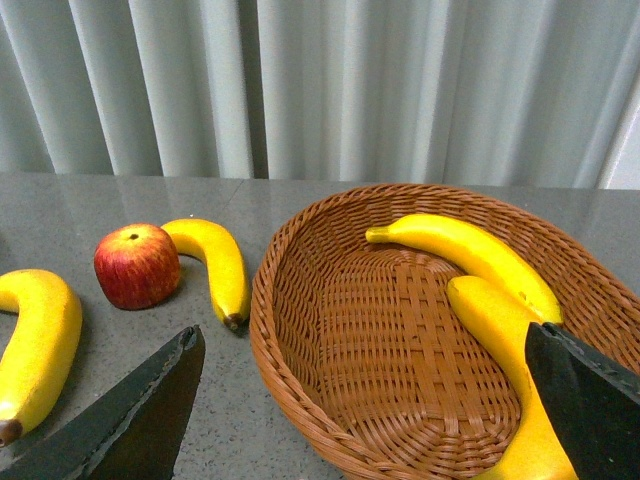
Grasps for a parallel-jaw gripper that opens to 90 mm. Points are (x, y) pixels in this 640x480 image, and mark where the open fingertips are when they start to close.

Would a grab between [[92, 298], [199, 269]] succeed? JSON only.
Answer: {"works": false, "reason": "slips"}

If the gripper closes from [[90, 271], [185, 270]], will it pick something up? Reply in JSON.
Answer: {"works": true}

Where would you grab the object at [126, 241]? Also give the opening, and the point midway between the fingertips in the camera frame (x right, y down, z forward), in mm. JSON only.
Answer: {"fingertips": [[83, 281], [190, 256]], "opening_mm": 90, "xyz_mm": [-163, 21, 356]}

